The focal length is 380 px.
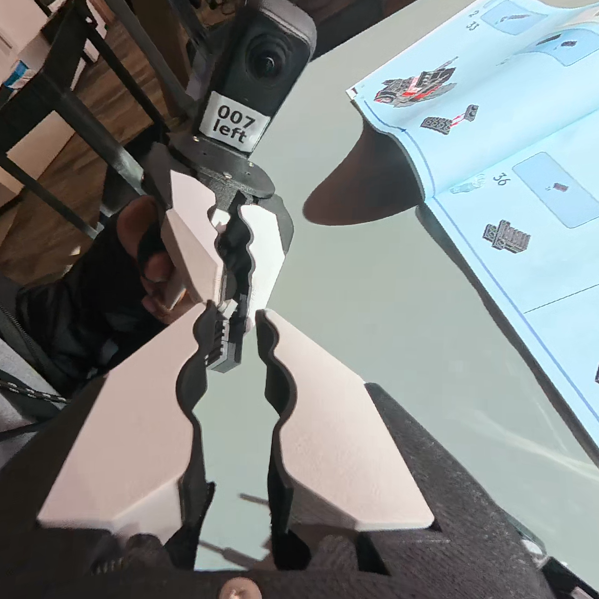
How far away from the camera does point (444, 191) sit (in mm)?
269

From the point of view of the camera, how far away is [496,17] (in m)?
0.343

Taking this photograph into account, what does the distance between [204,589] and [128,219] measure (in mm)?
252

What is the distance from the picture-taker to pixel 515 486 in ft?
0.560

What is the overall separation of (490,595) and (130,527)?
57 millimetres

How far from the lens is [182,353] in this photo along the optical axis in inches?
3.93

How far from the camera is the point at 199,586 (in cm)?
4.6

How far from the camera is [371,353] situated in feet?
0.758

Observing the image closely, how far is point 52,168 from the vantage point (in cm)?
341.4

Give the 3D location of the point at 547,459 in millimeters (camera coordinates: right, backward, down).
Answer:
(103, -172, 70)

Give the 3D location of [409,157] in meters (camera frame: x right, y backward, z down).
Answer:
(0.063, -0.257, -0.085)

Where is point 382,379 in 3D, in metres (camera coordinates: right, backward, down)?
(0.044, -0.220, 0.047)

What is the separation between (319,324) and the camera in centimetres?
25.8

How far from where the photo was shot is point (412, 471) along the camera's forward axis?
74 mm

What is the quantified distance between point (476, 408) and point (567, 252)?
92 millimetres
